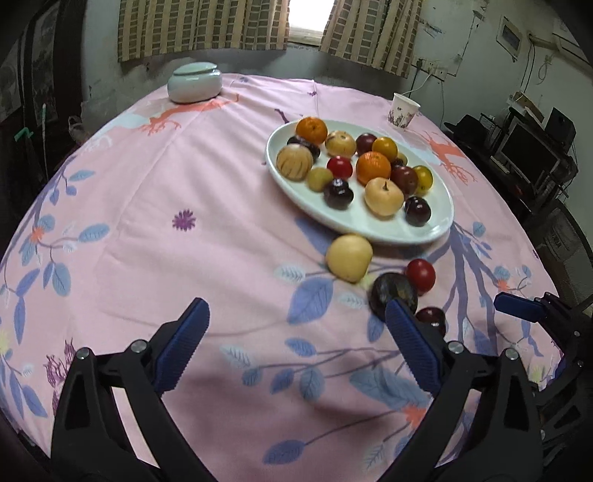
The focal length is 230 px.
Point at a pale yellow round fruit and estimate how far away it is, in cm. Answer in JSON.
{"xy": [348, 256], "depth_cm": 17.7}
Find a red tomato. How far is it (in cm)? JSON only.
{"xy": [421, 273], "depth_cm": 18.1}
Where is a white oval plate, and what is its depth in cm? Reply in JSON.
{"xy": [433, 231], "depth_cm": 22.0}
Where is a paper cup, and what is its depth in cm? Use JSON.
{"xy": [404, 108], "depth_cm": 43.4}
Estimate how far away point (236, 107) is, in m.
0.41
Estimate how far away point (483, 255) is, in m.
0.24
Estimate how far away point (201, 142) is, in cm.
30.2
